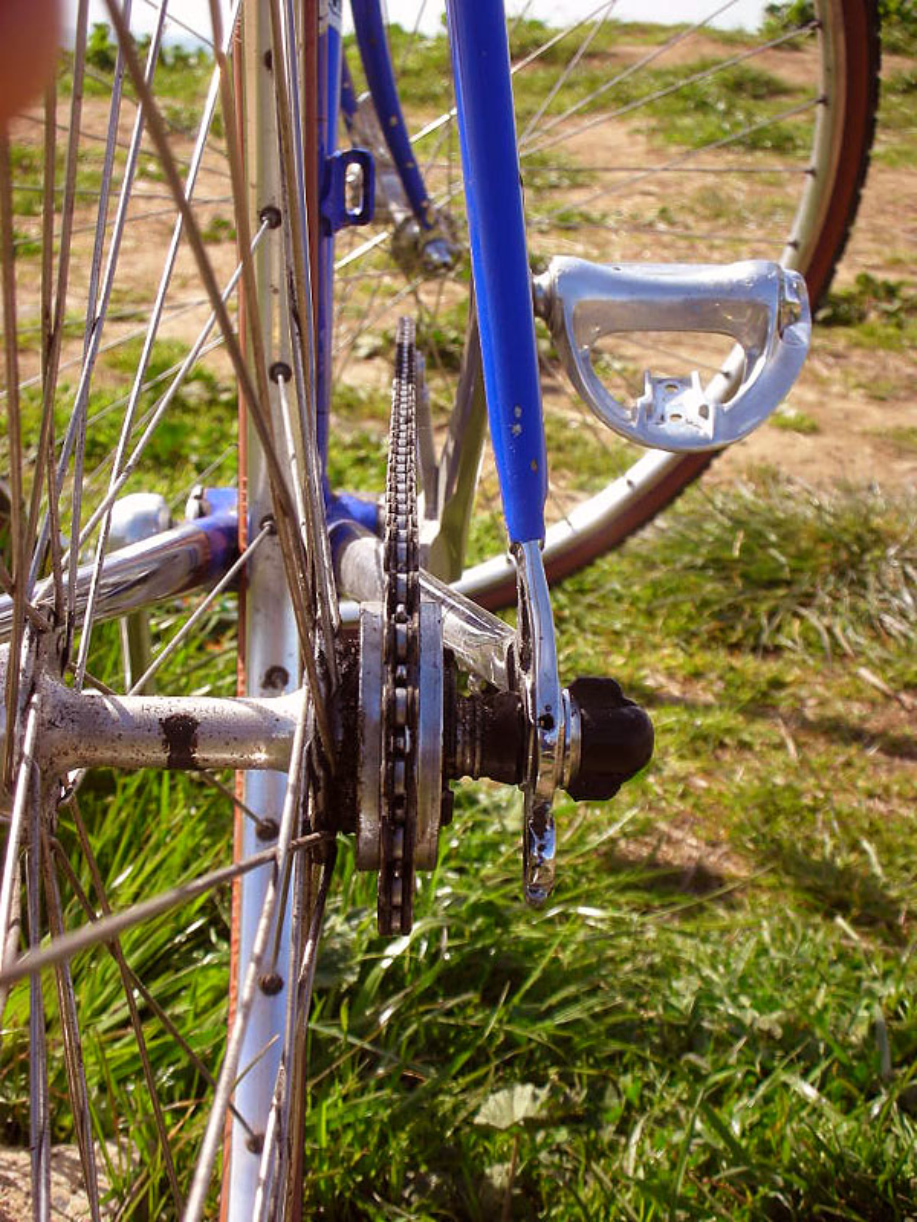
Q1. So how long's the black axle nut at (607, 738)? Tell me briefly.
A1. Approximately 2.7 centimetres.

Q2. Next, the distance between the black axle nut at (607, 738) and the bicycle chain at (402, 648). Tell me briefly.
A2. ~5.7 centimetres

